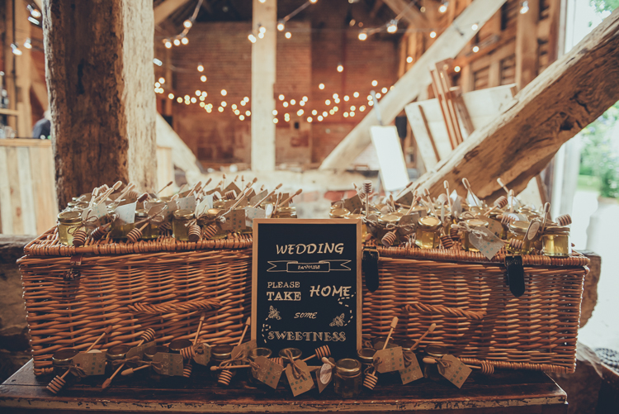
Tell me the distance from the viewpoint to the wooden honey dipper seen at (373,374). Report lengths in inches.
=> Approx. 25.8 inches.
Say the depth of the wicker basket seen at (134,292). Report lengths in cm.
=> Approx. 68.6 centimeters.
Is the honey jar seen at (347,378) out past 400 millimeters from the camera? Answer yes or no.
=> Yes.
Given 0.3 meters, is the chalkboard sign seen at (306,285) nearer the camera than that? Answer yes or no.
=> No.
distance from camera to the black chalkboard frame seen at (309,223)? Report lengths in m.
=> Approx. 0.701 meters.
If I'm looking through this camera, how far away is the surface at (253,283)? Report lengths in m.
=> Approx. 0.702 meters.
